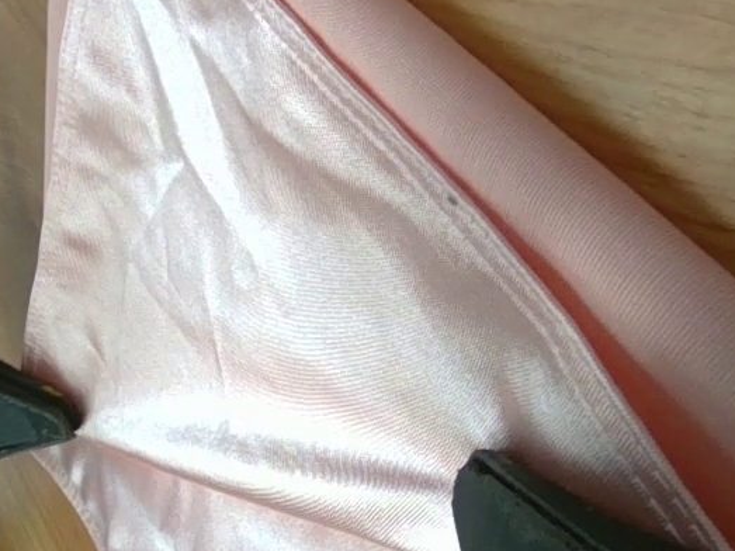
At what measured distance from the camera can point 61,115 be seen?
28.1 cm

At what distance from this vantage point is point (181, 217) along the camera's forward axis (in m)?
0.227

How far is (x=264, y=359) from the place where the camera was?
0.204 m

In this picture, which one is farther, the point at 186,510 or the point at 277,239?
the point at 186,510

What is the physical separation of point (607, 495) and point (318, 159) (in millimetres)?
81

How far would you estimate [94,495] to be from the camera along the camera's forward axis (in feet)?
1.016

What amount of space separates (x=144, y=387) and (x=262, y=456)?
0.067m

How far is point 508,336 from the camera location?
14.3 cm

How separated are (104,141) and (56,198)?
0.048m

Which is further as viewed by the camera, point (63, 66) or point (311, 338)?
point (63, 66)

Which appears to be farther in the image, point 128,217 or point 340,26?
point 128,217

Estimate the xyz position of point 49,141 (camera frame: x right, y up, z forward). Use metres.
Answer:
(-0.106, 0.045, 0.295)

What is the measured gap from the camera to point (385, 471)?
17.4cm

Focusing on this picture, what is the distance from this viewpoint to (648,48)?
0.396 feet

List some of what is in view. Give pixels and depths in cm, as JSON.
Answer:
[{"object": "cloth", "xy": [219, 470], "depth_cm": 23.2}]

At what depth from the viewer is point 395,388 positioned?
0.167m

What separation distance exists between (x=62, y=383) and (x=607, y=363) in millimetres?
237

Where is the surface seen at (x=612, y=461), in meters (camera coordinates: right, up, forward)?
(0.033, -0.026, 0.130)
